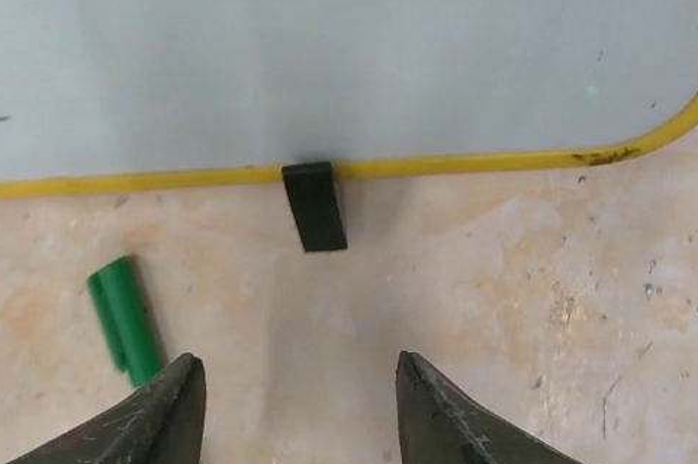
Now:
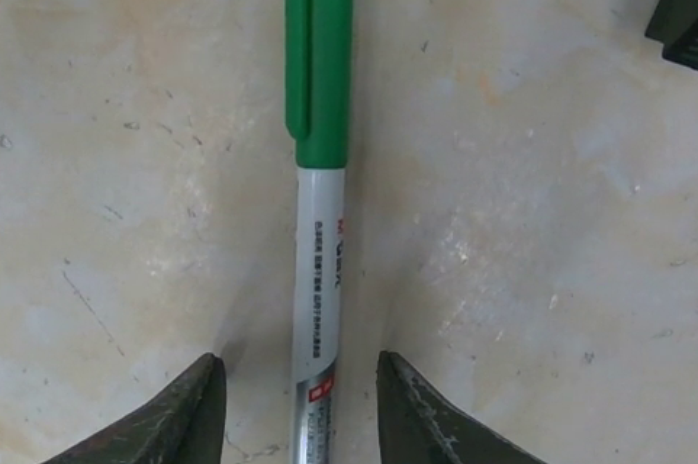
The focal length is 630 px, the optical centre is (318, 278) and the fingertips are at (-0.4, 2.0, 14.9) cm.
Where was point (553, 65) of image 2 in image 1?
[270, 272]
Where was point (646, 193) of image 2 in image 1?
[367, 327]
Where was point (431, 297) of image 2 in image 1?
[255, 447]
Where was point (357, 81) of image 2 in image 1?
[158, 323]
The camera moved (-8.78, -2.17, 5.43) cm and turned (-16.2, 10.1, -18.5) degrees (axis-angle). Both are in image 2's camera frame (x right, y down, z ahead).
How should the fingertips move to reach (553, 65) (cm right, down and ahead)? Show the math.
In image 1: (270, 272)
Lens distortion: small
Without the rotation = (270, 272) rotated by (16.2, -10.1, 18.5) degrees = (187, 53)
Parallax in x = 187 − 553 = -366 px
Pixels from centre = 187 − 318 = -131 px
Depth = (focal length × move right − pixels from centre × move ahead) ÷ parallax = (630 × (-8.78) − (-131) × 5.43) ÷ (-366) = (-5531.4 − (-711.33)) ÷ (-366) = -4820.07 ÷ (-366) = 13.2 cm
Right of the camera = (x − centre x) × depth ÷ focal length = (553 − 318) × 13.2 ÷ 630 = 4.9 cm
Down from the camera = (y − centre y) × depth ÷ focal length = (65 − 278) × 13.2 ÷ 630 = -4.5 cm
From the fingertips = (right, down, depth) − fingertips = (4.9, -4.5, 13.2) − (-0.4, 2.0, 14.9) = (5.3, -6.5, -1.7) cm
Between the fingers? no
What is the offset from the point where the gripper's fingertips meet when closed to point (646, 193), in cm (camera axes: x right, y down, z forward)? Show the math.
In image 1: (367, 327)
Lens distortion: small
Without the rotation = (367, 327) rotated by (16.2, -10.1, 18.5) degrees = (267, 145)
Parallax in x = 267 − 646 = -379 px
Pixels from centre = 267 − 318 = -51 px
Depth = (focal length × move right − pixels from centre × move ahead) ÷ parallax = (630 × (-8.78) − (-51) × 5.43) ÷ (-379) = (-5531.4 − (-276.93)) ÷ (-379) = -5254.47 ÷ (-379) = 13.9 cm
Right of the camera = (x − centre x) × depth ÷ focal length = (646 − 318) × 13.9 ÷ 630 = 7.2 cm
Down from the camera = (y − centre y) × depth ÷ focal length = (193 − 278) × 13.9 ÷ 630 = -1.9 cm
From the fingertips = (right, down, depth) − fingertips = (7.2, -1.9, 13.9) − (-0.4, 2.0, 14.9) = (7.6, -3.9, -1.0) cm
Between the fingers? no
